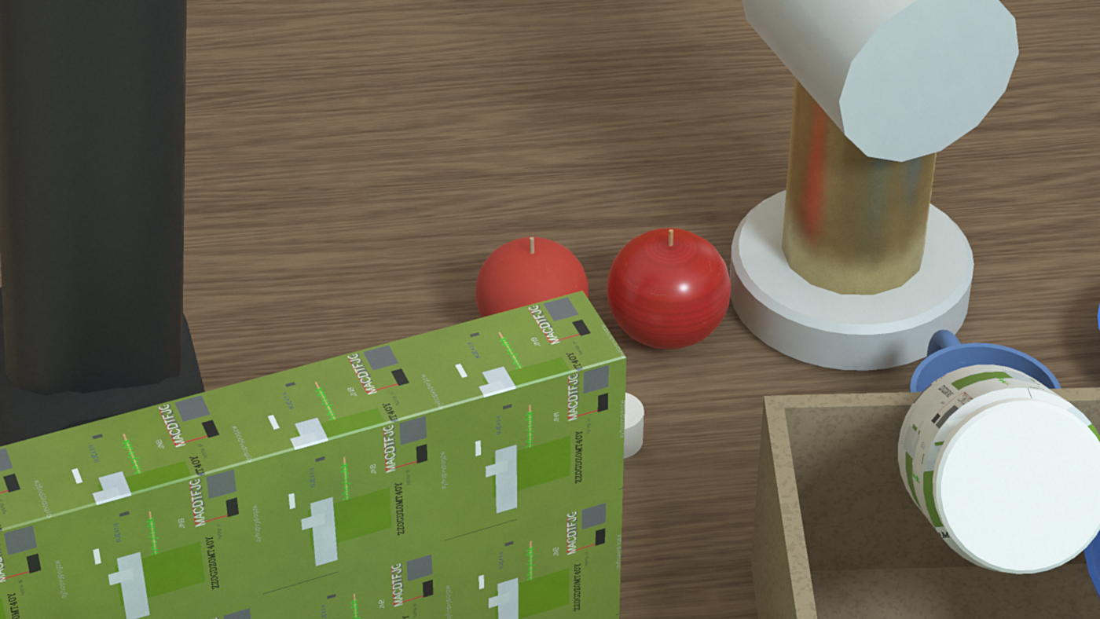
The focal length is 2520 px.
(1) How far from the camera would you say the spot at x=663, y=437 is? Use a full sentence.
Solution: From the look of it, the spot at x=663, y=437 is 4.6ft from the camera.
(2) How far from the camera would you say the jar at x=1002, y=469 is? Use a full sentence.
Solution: From the look of it, the jar at x=1002, y=469 is 3.7ft from the camera.
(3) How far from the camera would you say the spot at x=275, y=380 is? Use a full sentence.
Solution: From the look of it, the spot at x=275, y=380 is 3.7ft from the camera.
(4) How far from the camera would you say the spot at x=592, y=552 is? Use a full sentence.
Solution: From the look of it, the spot at x=592, y=552 is 4.0ft from the camera.
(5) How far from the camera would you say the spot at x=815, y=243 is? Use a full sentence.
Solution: From the look of it, the spot at x=815, y=243 is 4.6ft from the camera.
